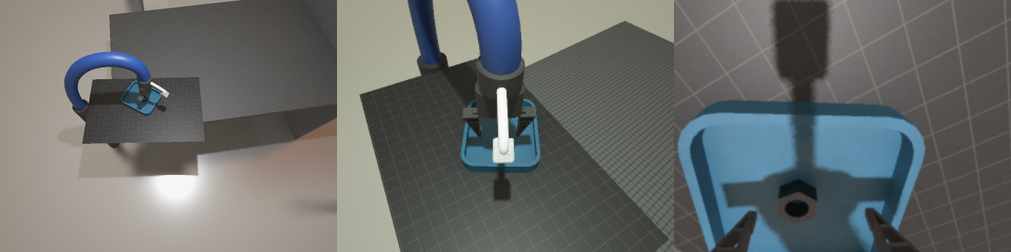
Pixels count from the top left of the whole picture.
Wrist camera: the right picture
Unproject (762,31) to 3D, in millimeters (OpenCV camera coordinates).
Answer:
(-50, -56, 137)

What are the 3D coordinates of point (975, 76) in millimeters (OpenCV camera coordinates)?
(87, -31, 175)

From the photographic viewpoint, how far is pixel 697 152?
0.143 m

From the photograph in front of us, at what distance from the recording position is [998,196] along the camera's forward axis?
9.10 inches

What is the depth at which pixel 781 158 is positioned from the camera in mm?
170

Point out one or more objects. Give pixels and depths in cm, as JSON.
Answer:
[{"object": "nut", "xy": [797, 209], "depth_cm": 18.5}, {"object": "tray", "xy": [813, 158], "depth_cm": 17.5}]

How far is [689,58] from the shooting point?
134mm

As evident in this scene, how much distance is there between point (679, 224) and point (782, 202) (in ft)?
0.376

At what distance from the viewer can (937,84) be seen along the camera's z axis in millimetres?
172

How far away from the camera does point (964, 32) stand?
0.161 meters

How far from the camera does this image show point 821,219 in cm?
20.5

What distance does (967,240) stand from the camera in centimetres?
25.5
